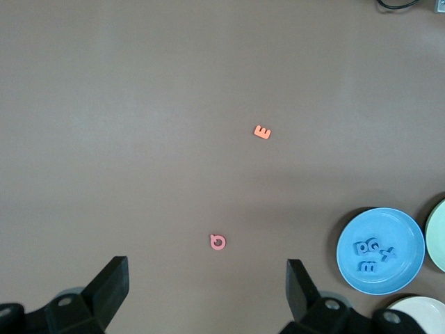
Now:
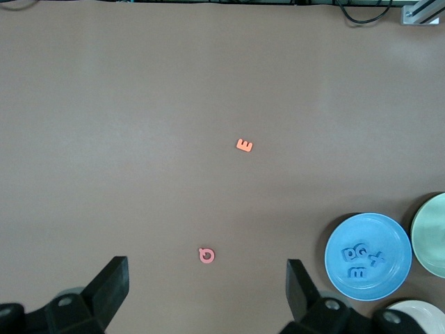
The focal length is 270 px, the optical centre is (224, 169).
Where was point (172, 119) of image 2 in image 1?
[189, 101]
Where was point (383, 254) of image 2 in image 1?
[395, 249]
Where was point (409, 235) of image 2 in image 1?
[423, 232]
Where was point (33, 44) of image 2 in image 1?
[46, 14]
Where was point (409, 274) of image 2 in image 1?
[421, 271]
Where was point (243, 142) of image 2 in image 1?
[261, 129]
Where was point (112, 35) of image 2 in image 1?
[130, 9]
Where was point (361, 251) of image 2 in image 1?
[374, 245]
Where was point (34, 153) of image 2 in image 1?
[45, 129]
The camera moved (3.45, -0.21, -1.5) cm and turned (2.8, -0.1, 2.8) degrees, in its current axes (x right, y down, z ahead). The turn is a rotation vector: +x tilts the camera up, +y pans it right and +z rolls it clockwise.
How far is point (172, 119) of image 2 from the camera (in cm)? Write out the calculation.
Same point in image 1: (189, 101)
Lens distortion: small
Corrected for the turn = (189, 101) rotated by (-2.8, 0.1, -2.8) degrees = (187, 117)
Parallax in x = 187 - 172 = 15 px
Pixels from centre = 187 - 224 = -37 px
Depth = (focal length · move right - pixels from centre · move ahead) / parallax = (270 · 3.45 - (-37) · (-1.5)) / 15 = (931.5 - 55.5) / 15 = 876 / 15 = 58.4 cm
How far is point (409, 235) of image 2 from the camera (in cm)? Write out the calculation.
Same point in image 1: (423, 232)
Lens distortion: small
Corrected for the turn = (423, 232) rotated by (-2.8, 0.1, -2.8) degrees = (429, 236)
Parallax in x = 429 - 409 = 20 px
Pixels from centre = 429 - 224 = 205 px
Depth = (focal length · move right - pixels from centre · move ahead) / parallax = (270 · 3.45 - 205 · (-1.5)) / 20 = (931.5 - (-307.5)) / 20 = 1239 / 20 = 62.0 cm
